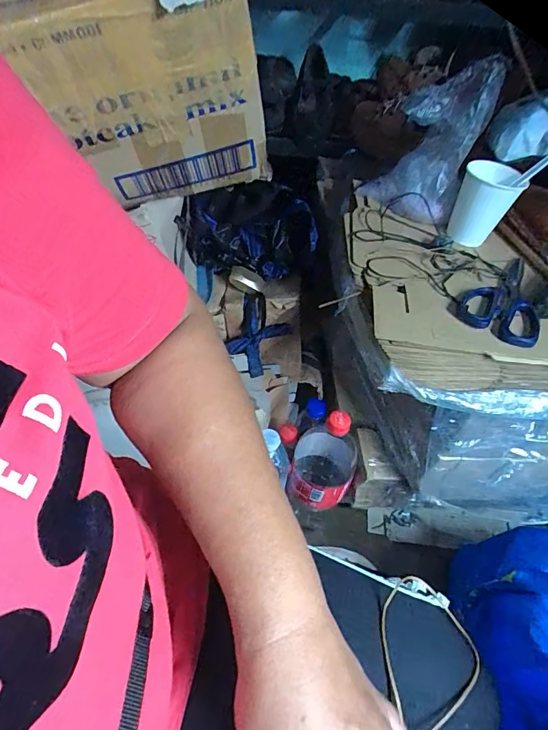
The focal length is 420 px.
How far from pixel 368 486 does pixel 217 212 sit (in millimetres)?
451

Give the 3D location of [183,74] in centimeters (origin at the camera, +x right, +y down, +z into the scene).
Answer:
(-8.4, -27.0, 39.0)

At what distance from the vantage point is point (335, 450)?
2.167ft

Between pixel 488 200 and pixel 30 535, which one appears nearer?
pixel 30 535

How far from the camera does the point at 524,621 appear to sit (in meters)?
0.393

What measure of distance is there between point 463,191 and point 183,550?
0.521 meters

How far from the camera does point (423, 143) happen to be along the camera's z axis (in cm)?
59.5

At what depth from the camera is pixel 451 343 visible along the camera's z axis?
16.90 inches

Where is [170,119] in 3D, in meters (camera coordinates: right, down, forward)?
(-0.104, -0.247, 0.421)

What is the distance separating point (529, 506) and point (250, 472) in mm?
557

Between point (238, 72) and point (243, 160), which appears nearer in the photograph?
point (238, 72)

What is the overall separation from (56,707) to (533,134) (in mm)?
710

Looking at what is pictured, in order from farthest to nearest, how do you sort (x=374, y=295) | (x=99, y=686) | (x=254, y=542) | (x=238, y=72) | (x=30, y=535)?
(x=374, y=295) > (x=238, y=72) > (x=254, y=542) > (x=99, y=686) > (x=30, y=535)

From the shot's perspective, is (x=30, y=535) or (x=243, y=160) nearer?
(x=30, y=535)

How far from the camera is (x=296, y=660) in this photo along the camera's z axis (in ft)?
0.655

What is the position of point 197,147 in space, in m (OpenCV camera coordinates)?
(-0.083, -0.237, 0.457)

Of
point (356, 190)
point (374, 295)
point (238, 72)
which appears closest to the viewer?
point (238, 72)

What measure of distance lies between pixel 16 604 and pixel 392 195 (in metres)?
0.604

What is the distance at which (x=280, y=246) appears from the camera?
0.600m

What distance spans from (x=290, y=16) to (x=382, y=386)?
714 mm

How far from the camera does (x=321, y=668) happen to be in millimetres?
202

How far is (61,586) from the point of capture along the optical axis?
0.449 feet

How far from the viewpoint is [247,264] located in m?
0.620
